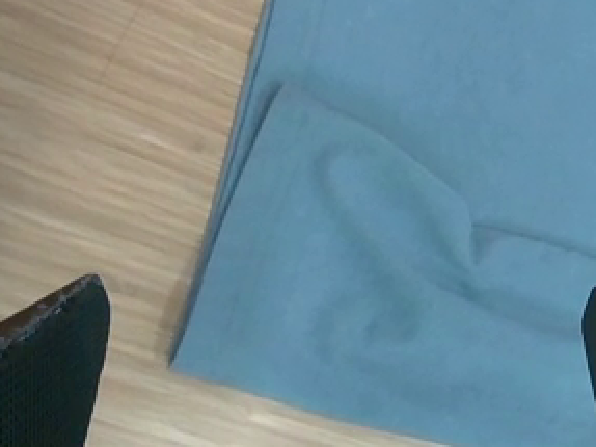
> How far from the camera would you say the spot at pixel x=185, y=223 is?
35.9cm
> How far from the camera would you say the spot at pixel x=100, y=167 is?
35.2cm
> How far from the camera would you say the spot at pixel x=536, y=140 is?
40.4cm
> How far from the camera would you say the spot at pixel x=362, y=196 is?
37.9cm
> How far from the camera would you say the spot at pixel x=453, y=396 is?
38.1cm
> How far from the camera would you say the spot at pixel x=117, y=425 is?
34.5cm
